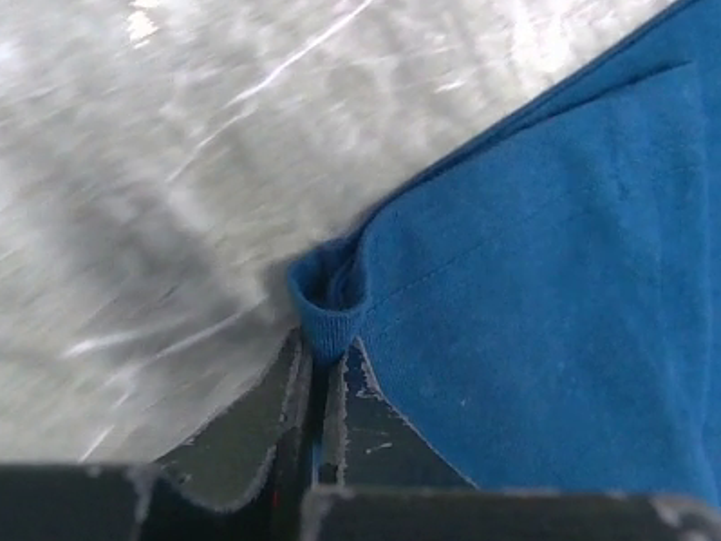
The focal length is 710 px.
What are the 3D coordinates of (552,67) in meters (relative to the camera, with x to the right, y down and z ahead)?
(0.044, -0.047, 0.163)

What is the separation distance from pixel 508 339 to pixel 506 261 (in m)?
0.02

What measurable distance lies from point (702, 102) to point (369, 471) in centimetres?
15.0

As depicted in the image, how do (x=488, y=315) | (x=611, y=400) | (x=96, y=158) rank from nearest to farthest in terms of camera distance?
(x=96, y=158) → (x=488, y=315) → (x=611, y=400)

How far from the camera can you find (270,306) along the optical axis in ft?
0.50

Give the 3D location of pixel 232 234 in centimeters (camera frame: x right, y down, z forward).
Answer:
(-2.6, -0.7, 14.5)

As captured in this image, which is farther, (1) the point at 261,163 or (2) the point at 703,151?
(2) the point at 703,151

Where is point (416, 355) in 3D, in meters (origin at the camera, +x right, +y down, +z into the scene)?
(0.013, 0.020, 0.169)

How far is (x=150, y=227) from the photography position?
0.14 metres

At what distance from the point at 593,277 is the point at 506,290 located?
2.6cm

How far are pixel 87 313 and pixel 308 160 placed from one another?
54mm

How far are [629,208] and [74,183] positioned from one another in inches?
5.17

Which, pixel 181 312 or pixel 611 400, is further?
pixel 611 400

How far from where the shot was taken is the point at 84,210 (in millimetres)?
132

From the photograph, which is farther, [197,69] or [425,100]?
[425,100]

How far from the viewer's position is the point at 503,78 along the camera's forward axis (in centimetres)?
15.9

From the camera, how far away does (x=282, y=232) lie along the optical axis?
0.490 ft

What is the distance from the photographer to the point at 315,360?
126 mm

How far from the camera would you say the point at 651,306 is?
19.2cm

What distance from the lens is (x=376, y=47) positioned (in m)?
0.14

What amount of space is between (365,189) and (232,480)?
0.09 m

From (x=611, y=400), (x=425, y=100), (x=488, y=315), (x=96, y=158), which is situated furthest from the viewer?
(x=611, y=400)

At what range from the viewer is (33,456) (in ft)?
0.47
